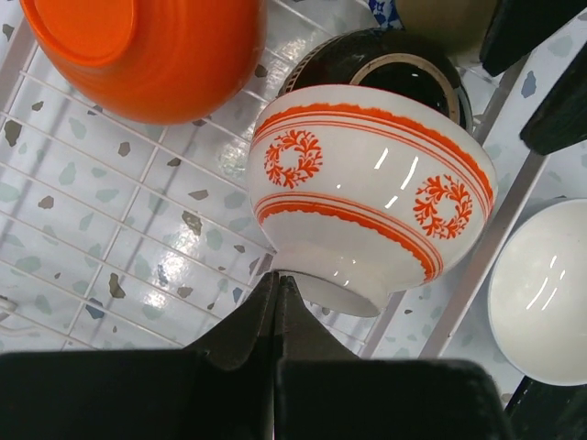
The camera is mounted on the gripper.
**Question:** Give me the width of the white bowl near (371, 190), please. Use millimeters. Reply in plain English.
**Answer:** To grasp the white bowl near (371, 190), the gripper must open about 91 millimeters.

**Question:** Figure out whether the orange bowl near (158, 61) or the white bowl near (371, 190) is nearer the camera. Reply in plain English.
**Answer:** In the depth comparison of the white bowl near (371, 190) and the orange bowl near (158, 61), the closer one is the white bowl.

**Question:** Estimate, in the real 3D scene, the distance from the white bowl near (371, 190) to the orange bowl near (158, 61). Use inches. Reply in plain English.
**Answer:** The actual distance between the white bowl near (371, 190) and the orange bowl near (158, 61) is close to 4.2 inches.

